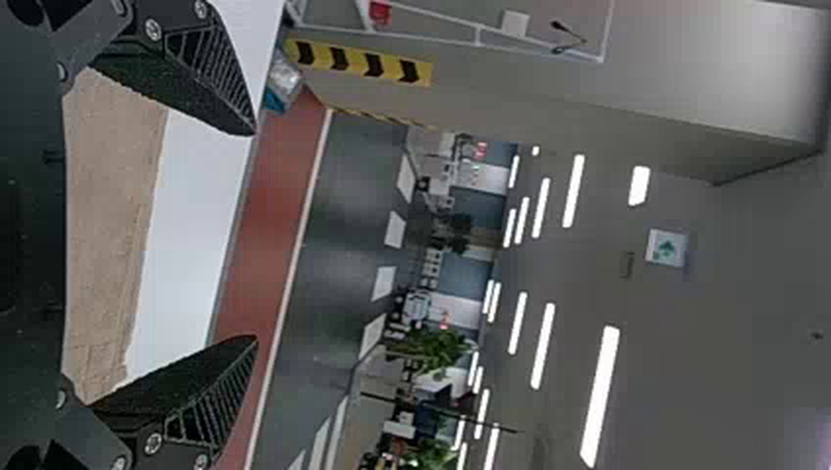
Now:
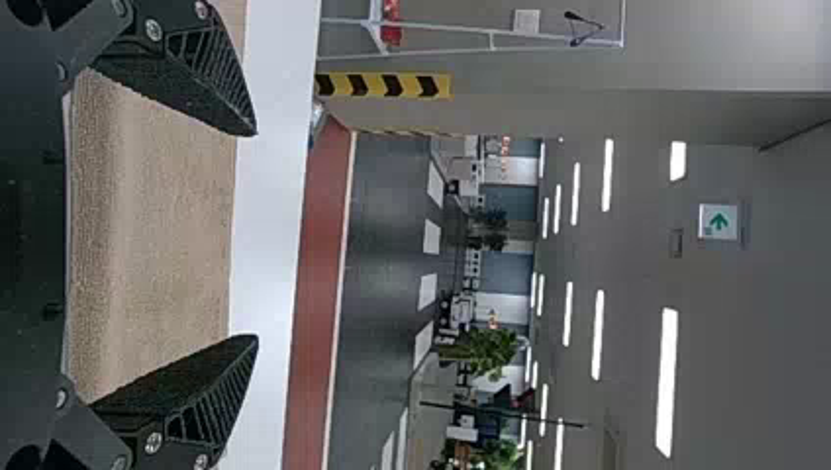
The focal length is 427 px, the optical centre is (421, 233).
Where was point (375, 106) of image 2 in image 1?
[353, 84]
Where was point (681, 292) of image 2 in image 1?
[626, 312]
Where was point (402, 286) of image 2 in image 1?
[358, 275]
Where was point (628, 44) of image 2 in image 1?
[607, 61]
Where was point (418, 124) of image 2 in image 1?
[395, 110]
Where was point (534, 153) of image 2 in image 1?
[506, 163]
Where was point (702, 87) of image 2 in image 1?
[670, 114]
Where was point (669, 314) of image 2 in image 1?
[611, 332]
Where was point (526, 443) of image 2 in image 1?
[460, 445]
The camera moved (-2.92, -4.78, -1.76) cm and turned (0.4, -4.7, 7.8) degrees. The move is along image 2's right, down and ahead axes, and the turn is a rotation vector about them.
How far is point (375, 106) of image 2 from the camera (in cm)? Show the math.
In image 1: (353, 84)
Lens distortion: small
Corrected for the turn = (353, 84) rotated by (-0.4, 4.7, -7.8) degrees = (369, 97)
Shift in y = 97 - 106 = -9 px, too small to triangulate
Estimated depth ~ 254.9 cm
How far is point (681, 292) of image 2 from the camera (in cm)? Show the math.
In image 1: (626, 312)
Lens distortion: small
Corrected for the turn = (626, 312) rotated by (-0.4, 4.7, -7.8) degrees = (681, 286)
Shift in y = 286 - 292 = -6 px, too small to triangulate
Estimated depth ~ 366.0 cm
